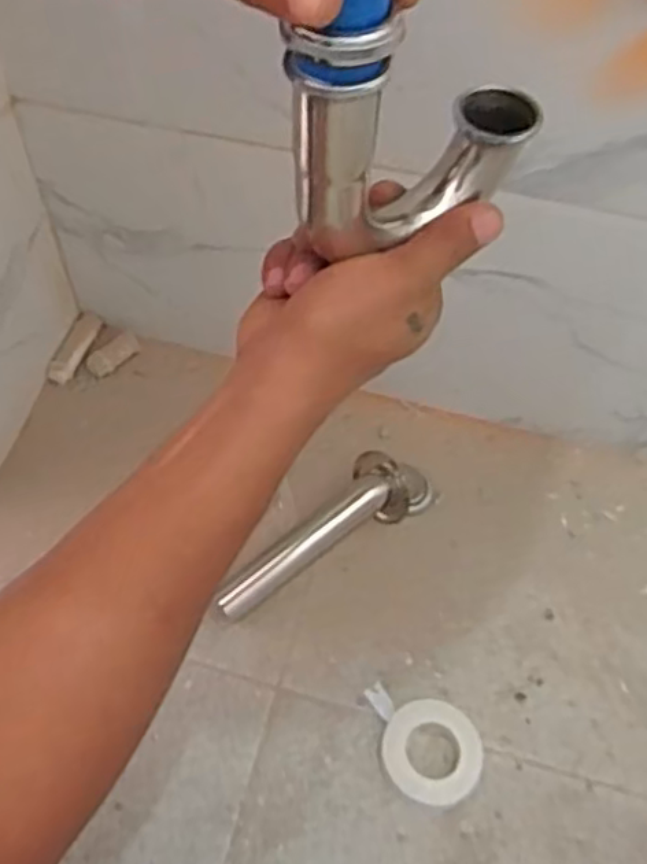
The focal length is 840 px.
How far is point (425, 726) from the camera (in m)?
0.561
